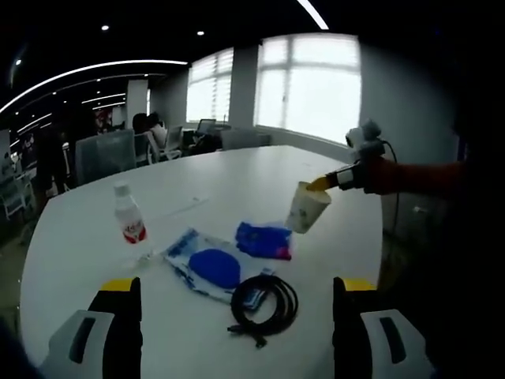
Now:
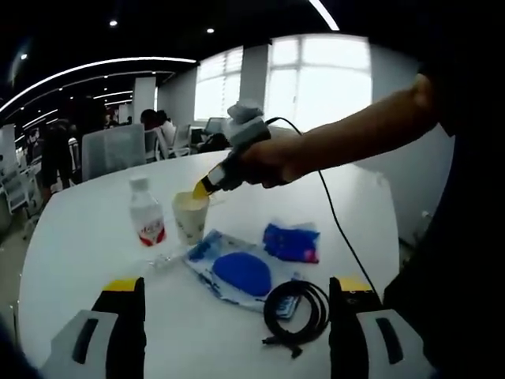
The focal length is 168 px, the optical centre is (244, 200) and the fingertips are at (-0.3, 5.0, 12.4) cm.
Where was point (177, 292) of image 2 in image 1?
[157, 284]
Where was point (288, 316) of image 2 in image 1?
[254, 308]
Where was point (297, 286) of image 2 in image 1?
[265, 280]
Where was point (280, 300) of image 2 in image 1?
[247, 293]
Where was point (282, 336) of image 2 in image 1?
[247, 326]
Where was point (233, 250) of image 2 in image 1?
[208, 247]
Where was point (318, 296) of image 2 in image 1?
[285, 290]
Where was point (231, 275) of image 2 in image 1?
[204, 269]
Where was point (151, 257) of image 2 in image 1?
[135, 254]
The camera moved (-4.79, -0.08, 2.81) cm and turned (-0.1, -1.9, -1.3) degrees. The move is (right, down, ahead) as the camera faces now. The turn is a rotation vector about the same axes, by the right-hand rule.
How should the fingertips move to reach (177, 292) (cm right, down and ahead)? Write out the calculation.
Same point in image 1: (157, 284)
Lens distortion: too large to triangulate
Depth by eye ≈ 24.0 cm
Right of the camera ≈ -11.4 cm
Down from the camera ≈ 15.7 cm
From the fingertips = (right, down, depth) − fingertips = (-11.4, 15.7, 24.0) − (-0.3, 5.0, 12.4) = (-11.1, 10.7, 11.6) cm
Between the fingers? no
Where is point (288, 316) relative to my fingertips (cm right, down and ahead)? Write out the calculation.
Same point in image 1: (254, 308)
Lens distortion: too large to triangulate
Depth by eye ≈ 20.5 cm
Right of the camera ≈ 6.8 cm
Down from the camera ≈ 17.7 cm
From the fingertips = (right, down, depth) − fingertips = (6.8, 17.7, 20.5) − (-0.3, 5.0, 12.4) = (7.1, 12.7, 8.1) cm
Between the fingers? no
